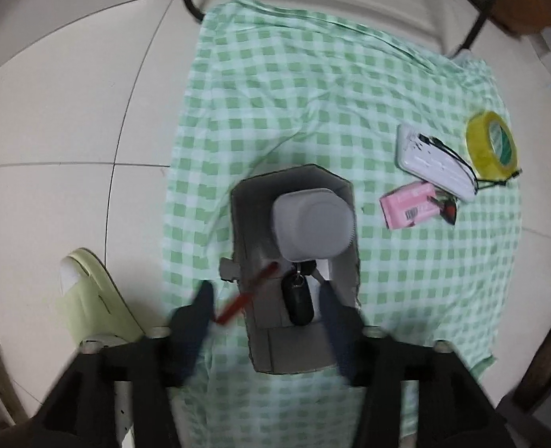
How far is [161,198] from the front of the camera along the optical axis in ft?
0.926

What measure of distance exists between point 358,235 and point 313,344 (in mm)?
141

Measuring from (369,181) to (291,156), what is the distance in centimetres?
10.3

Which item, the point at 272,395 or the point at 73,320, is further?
the point at 272,395

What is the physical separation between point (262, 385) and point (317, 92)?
40.0 cm

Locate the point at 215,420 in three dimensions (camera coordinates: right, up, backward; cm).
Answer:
(-9.1, -30.8, -28.2)

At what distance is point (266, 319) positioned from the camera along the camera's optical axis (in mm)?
283

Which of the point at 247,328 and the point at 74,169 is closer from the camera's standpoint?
the point at 247,328

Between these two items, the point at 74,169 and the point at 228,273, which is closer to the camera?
the point at 228,273

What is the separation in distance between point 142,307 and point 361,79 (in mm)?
435

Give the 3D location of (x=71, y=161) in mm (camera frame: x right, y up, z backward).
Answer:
(-314, 97, -270)

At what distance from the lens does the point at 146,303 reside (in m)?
0.285

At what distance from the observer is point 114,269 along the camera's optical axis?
0.281 m

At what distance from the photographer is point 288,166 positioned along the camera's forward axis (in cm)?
28.5

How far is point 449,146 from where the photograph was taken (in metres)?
0.296

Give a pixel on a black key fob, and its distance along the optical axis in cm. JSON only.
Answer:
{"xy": [299, 304], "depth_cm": 27.2}

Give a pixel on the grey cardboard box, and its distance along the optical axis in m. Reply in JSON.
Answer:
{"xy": [263, 315], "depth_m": 0.282}

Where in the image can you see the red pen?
[247, 295]

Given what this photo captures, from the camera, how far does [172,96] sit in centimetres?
27.7

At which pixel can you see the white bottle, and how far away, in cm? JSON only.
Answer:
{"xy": [312, 224], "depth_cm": 14.5}

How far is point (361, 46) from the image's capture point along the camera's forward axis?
0.274 meters
